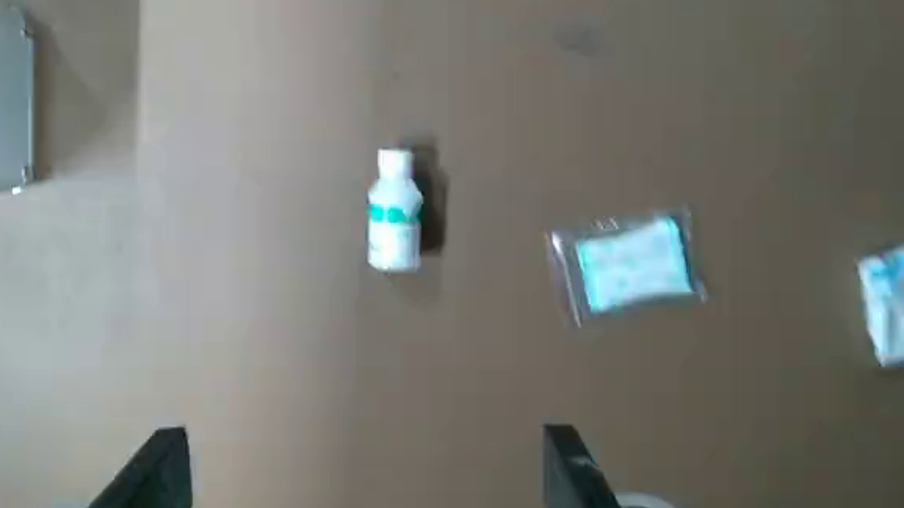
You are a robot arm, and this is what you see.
I need the approach-axis distance from the fingertips to the small bottle. In inches, please. Use a full sentence.
The along-axis distance from the fingertips to the small bottle works out to 14 inches.
Gripper vs the small bottle in the camera picture: move up or move down to point straight at it? Use a full sentence.
In this camera frame, the fingers aim at the small bottle once they move up.
